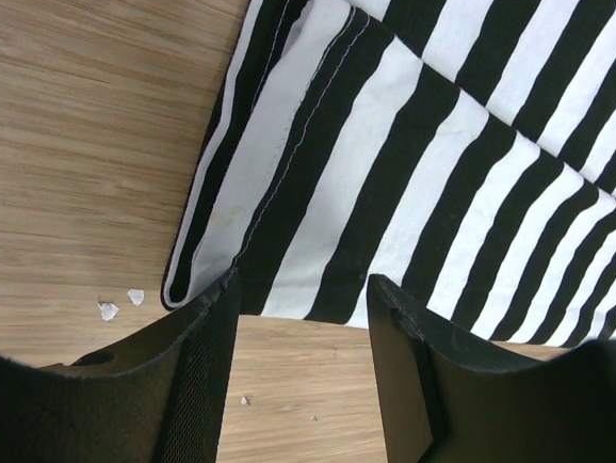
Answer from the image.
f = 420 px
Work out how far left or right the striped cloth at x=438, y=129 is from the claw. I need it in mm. 50 to the right
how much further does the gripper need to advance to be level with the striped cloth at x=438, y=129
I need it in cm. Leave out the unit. 4.6
